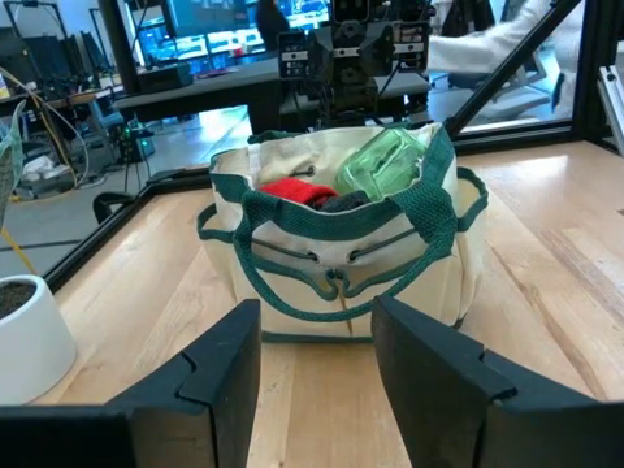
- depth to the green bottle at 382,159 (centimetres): 31.0
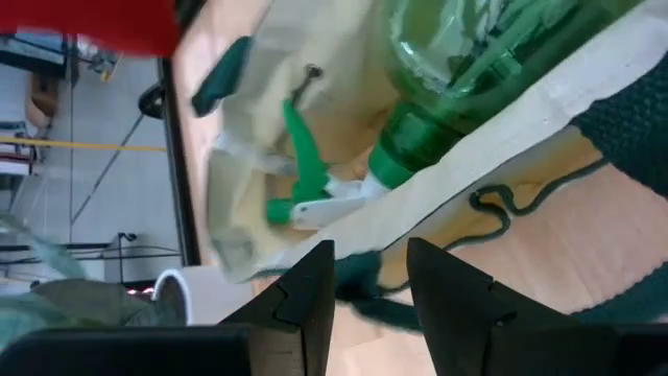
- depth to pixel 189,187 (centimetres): 50.0
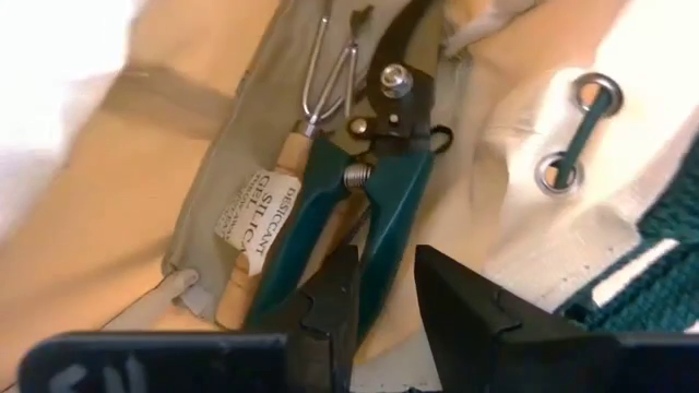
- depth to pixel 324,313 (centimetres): 6.4
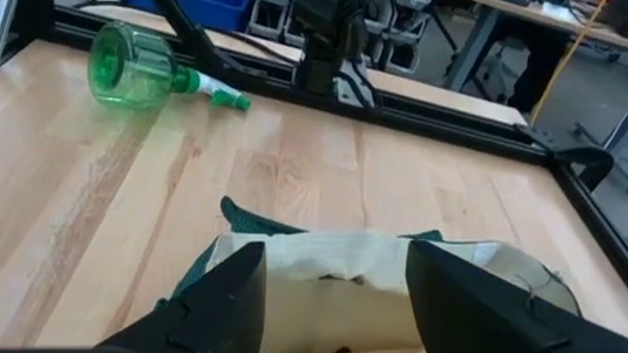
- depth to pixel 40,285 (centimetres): 29.8
